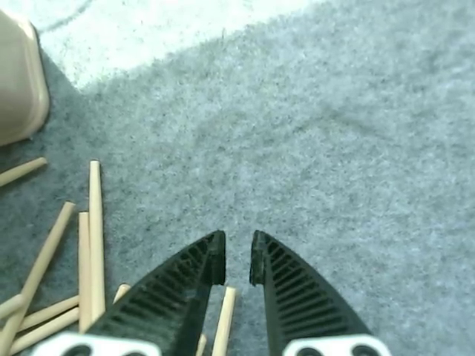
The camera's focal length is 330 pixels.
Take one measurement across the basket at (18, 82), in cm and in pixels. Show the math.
Physical size ≈ 6.7 cm
Edges: (24, 18), (24, 139)
Size in pixels = 139 − 18 = 121 px
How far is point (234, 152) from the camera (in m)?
0.159
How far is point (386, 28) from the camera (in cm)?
15.7
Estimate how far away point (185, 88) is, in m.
0.166
